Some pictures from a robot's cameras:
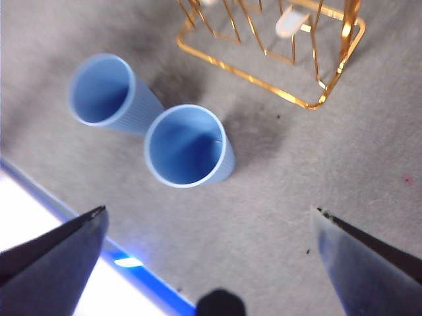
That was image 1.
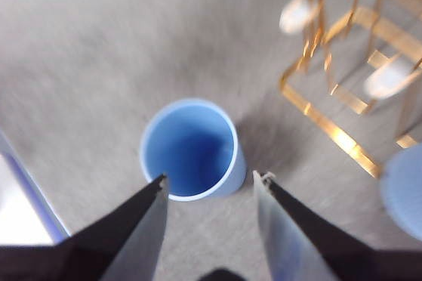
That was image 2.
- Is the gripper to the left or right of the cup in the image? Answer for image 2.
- Left.
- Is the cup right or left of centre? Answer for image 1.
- Left.
